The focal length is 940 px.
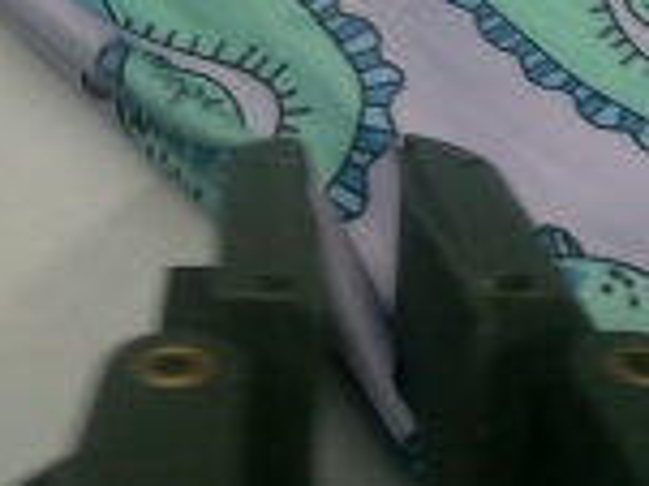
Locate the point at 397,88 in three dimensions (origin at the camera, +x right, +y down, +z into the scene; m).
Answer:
(0.008, -0.018, 0.109)

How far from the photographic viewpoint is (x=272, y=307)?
0.073 m

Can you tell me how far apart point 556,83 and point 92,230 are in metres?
0.060

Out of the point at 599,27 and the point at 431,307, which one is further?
the point at 599,27

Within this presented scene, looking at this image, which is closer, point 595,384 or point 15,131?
point 595,384

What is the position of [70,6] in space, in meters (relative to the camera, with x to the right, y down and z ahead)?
(-0.031, -0.029, 0.110)

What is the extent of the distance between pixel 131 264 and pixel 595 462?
6.2 cm

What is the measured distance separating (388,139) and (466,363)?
0.112 feet

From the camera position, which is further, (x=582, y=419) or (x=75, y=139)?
(x=75, y=139)

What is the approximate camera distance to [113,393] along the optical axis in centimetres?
6.6

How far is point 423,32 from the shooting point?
0.117m

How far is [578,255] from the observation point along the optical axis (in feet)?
0.332

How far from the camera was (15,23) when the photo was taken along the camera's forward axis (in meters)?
0.115

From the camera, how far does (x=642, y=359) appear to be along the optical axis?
73mm

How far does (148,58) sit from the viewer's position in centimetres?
10.6

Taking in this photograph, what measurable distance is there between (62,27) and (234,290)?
5.3 centimetres

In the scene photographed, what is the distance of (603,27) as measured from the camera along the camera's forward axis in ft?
0.404

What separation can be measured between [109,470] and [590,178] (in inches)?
2.65

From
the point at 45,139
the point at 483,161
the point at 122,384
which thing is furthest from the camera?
the point at 45,139

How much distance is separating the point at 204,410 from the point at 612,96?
2.86 inches

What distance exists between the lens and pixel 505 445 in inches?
3.05

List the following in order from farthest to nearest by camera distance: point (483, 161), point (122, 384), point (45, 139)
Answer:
point (45, 139) > point (483, 161) > point (122, 384)

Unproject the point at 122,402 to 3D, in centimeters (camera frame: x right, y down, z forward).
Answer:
(-1.4, 1.1, 6.5)
